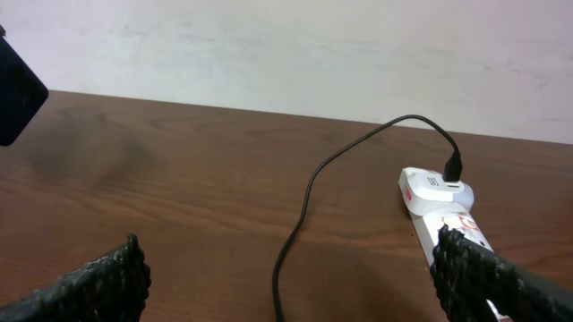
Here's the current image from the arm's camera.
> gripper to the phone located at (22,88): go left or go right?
Confirmed: left.
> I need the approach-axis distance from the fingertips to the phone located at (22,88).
Still 206 millimeters.
